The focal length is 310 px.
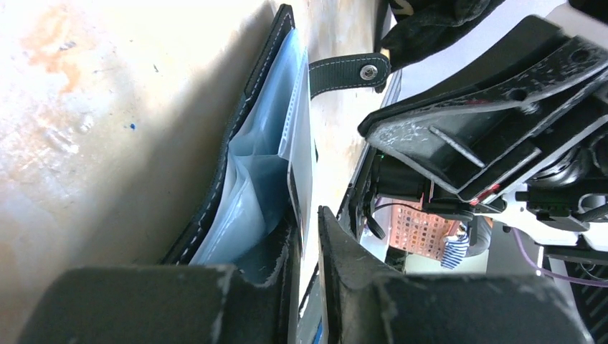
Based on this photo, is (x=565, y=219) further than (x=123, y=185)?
Yes

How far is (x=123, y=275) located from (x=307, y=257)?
0.20 metres

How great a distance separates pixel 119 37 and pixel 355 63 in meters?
0.11

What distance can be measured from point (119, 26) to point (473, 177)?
0.616ft

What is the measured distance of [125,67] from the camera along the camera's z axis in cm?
7.3

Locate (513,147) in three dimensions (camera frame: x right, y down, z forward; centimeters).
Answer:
(11.6, -1.4, 17.5)

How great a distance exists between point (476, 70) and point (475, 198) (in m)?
0.08

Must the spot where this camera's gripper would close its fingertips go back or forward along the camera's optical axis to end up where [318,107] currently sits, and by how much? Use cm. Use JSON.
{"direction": "forward", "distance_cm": 5.6}

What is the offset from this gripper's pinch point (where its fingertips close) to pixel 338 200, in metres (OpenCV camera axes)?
(0.028, 0.008, 0.147)

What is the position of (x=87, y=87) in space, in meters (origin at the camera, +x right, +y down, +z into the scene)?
(-0.047, -0.018, 0.065)

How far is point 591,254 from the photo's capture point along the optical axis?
42.4 cm

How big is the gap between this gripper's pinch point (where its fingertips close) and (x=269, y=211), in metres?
0.04

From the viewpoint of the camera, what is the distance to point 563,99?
0.521 ft

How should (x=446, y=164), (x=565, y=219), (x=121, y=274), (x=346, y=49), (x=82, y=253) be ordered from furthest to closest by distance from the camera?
(x=565, y=219) → (x=346, y=49) → (x=446, y=164) → (x=82, y=253) → (x=121, y=274)

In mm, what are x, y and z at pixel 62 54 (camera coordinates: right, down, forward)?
(-48, -23, 60)

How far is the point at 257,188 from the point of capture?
10.9cm

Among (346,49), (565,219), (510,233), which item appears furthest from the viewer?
(510,233)

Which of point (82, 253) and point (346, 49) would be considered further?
point (346, 49)

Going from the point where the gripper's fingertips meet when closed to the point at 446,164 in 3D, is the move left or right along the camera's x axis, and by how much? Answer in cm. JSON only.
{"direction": "right", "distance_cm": 8.7}

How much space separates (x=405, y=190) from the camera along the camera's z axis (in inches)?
15.08

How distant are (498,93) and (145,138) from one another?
165 millimetres

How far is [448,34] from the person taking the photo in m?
0.32

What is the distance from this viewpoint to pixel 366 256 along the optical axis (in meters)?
0.09

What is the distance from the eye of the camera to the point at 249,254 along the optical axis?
89 millimetres

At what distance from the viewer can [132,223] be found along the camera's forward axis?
0.08 m

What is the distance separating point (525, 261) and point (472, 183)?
0.92 metres

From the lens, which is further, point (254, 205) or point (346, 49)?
point (346, 49)
